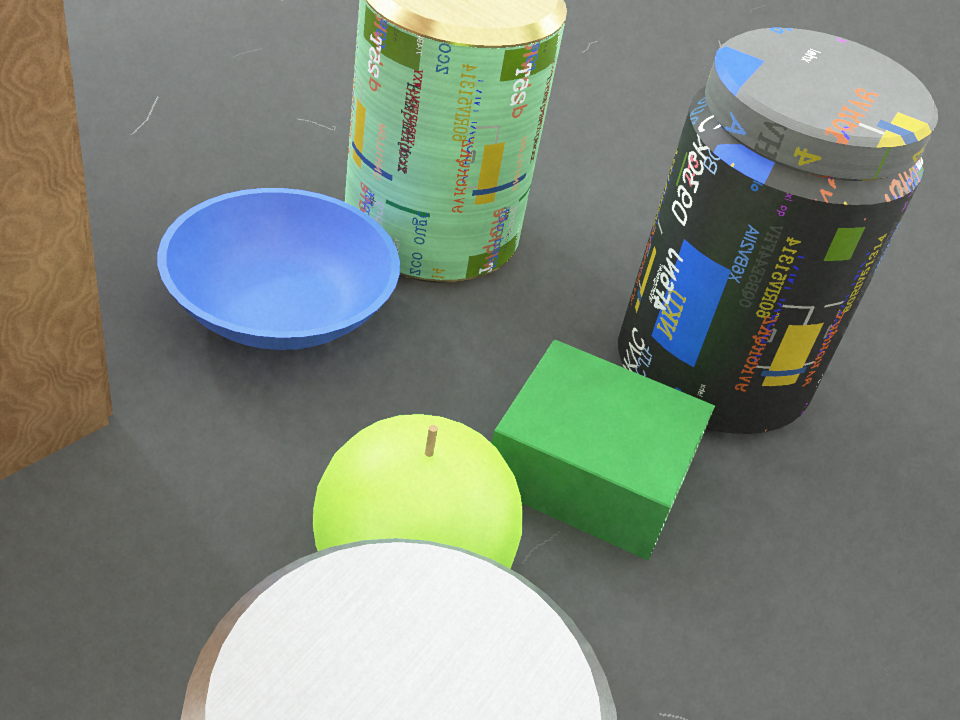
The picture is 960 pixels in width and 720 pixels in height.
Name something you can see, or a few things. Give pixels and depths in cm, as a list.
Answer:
- bowl (278, 267): 42.5 cm
- block (600, 446): 34.7 cm

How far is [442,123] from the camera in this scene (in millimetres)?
385

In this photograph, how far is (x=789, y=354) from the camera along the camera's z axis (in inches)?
14.44

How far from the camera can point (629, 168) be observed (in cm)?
52.2

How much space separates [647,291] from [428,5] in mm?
123

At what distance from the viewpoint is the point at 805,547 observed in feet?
1.200

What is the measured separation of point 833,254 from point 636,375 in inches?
3.01

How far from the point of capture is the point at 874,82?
13.43 inches

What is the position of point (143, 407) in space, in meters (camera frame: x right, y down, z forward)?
(-0.113, 0.016, 0.369)

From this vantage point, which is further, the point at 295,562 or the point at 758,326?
the point at 758,326

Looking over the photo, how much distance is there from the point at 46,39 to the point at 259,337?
0.128 metres

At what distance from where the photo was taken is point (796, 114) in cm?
31.9

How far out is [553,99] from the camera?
0.560 meters

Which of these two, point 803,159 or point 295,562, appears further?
point 803,159

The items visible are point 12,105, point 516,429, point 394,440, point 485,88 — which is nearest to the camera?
point 12,105

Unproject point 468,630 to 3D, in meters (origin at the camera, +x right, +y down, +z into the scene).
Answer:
(-0.002, 0.048, 0.195)

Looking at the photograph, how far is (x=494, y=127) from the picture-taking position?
1.278ft

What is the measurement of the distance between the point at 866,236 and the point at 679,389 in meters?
0.085
